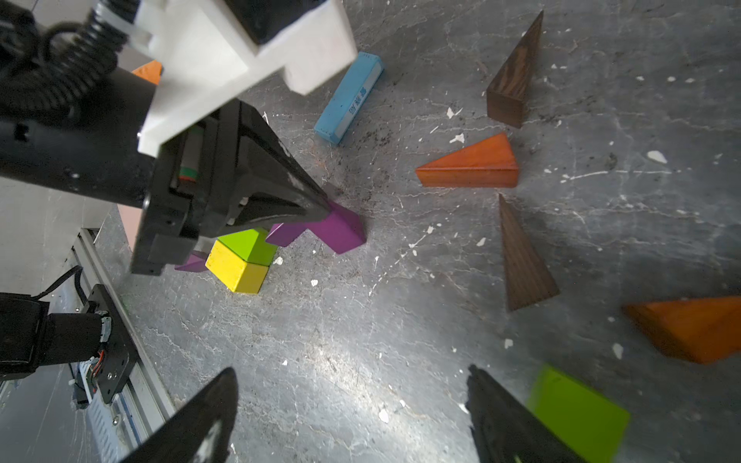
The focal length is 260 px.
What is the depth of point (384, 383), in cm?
19.0
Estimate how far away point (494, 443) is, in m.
0.080
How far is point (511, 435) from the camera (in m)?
0.069
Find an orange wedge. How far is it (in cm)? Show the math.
Position in the image: (471, 164)
Edges: (441, 187), (514, 157)
Size in pixels = √((514 − 441)² + (187 − 157)²) = 79 px
True size ≈ 5.2 cm
Depth = focal length × true size / size in pixels = 260 × 5.2 / 79 = 17.1 cm
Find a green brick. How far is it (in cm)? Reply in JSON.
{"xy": [577, 416], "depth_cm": 11.8}
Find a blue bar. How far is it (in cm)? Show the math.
Position in the image: (349, 98)
Edges: (324, 139), (374, 55)
Size in pixels = √((374 − 324)² + (139 − 55)²) = 98 px
True size ≈ 9.0 cm
Depth = focal length × true size / size in pixels = 260 × 9.0 / 98 = 23.9 cm
